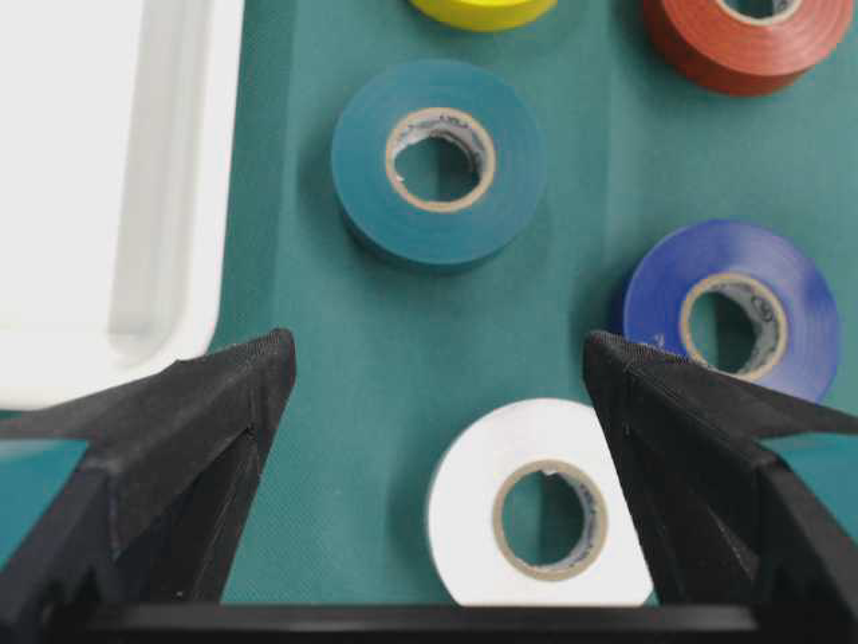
### Measure the width of the blue roll at [453, 101] from the image.
7 centimeters.

